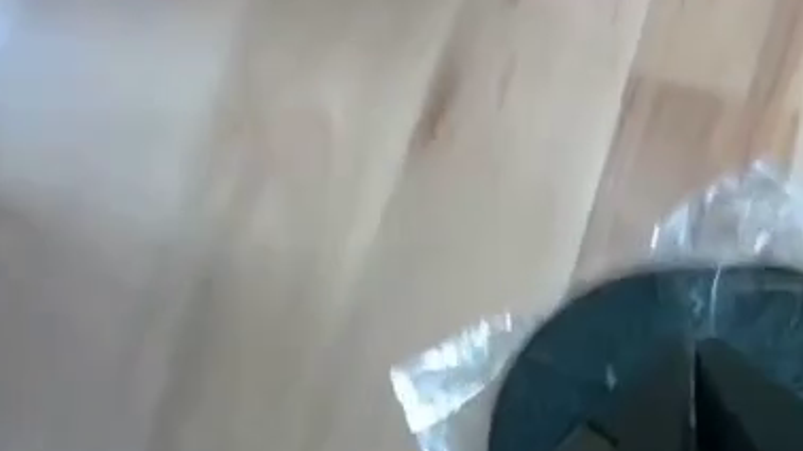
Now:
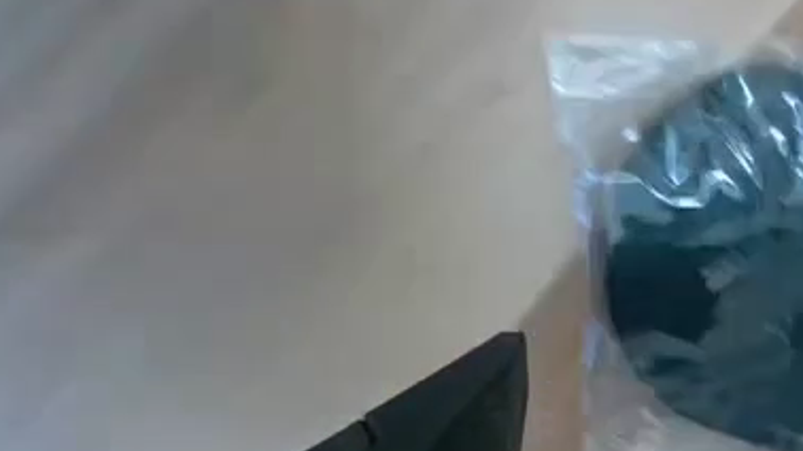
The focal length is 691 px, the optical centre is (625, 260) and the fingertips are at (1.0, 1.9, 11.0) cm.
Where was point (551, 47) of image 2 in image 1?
[391, 389]
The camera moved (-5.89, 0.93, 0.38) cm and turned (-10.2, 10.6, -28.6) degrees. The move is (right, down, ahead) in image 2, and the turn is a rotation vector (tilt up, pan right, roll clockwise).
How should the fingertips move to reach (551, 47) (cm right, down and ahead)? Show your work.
Match in image 1: (391, 389)
Lens distortion: small
Corrected for the turn = (391, 389) rotated by (10.2, -10.6, 28.6) degrees = (237, 104)
Parallax in x = 237 - 551 = -314 px
Pixels from centre = 237 - 625 = -388 px
Depth = (focal length × move right - pixels from centre × move ahead) / parallax = (691 × (-5.89) - (-388) × 0.38) / (-314) = (-4069.99 - (-147.44)) / (-314) = -3922.55 / (-314) = 12.5 cm
Right of the camera = (x - centre x) × depth / focal length = (551 - 625) × 12.5 / 691 = -1.3 cm
Down from the camera = (y - centre y) × depth / focal length = (47 - 260) × 12.5 / 691 = -3.9 cm
From the fingertips = (right, down, depth) - fingertips = (-1.3, -3.9, 12.5) - (1.0, 1.9, 11.0) = (-2.3, -5.8, 1.5) cm
Would closing now pinch that exact spot? no
